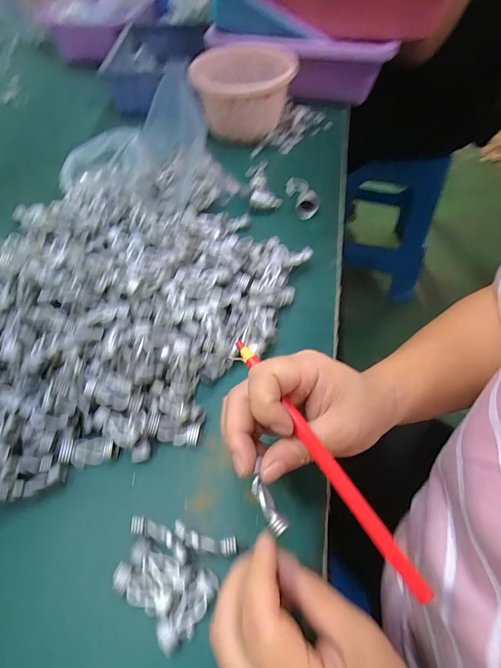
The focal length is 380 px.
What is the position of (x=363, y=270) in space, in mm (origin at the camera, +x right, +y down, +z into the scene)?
(387, -212, 1337)

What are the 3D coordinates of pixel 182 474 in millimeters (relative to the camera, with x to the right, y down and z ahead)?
(-53, 110, 285)

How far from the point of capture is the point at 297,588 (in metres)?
0.192

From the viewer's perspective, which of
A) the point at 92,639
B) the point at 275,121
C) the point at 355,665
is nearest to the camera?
the point at 355,665

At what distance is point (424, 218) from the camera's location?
1.630 metres

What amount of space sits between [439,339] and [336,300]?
0.381 feet

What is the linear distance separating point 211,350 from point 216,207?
0.243 metres

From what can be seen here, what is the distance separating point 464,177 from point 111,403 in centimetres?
175.2

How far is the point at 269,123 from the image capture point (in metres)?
0.586

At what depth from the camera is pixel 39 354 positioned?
1.004ft

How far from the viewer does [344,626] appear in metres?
0.178

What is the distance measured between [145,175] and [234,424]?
0.421 metres

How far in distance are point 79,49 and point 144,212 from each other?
66.3 cm

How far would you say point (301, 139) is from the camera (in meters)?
0.600

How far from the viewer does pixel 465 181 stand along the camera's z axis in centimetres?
159.6

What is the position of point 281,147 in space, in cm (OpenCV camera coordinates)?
(4.5, -28.0, 59.3)

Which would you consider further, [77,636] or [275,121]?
[275,121]

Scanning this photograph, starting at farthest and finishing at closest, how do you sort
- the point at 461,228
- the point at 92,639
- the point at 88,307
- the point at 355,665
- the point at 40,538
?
the point at 461,228, the point at 88,307, the point at 40,538, the point at 92,639, the point at 355,665

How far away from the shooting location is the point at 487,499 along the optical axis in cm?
21.8

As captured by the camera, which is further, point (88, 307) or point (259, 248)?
point (259, 248)

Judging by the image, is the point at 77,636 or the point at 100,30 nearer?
the point at 77,636

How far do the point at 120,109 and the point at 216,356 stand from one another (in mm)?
572

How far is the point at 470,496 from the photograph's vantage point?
0.755 ft
